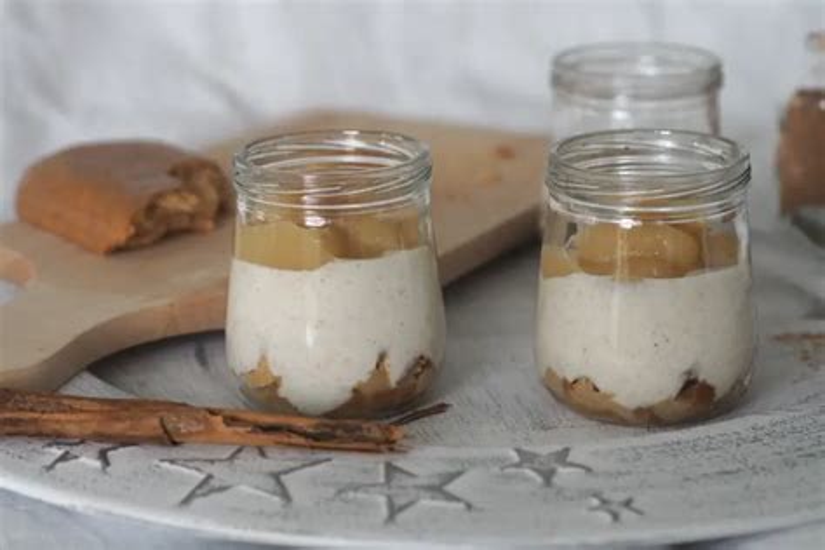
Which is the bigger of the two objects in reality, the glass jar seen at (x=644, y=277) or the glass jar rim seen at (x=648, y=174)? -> The glass jar.
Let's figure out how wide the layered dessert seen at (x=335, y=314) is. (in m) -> 0.068 m.
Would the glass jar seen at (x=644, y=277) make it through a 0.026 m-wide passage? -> Nope.
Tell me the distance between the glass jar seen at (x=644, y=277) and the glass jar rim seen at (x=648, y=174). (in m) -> 0.055 m.
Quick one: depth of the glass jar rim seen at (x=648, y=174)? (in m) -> 0.802 m.
